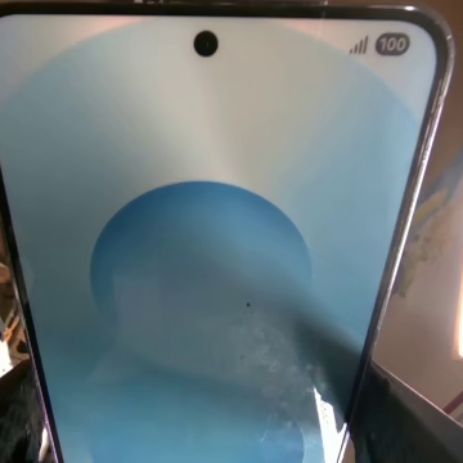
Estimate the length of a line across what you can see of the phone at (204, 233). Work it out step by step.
Real size ≈ 7.2 cm
Edges: (5, 233), (404, 233)
Size in the image = 404 - 5 = 399 px
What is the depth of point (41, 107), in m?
0.07
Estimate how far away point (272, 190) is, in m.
0.07
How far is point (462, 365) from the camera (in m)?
2.50
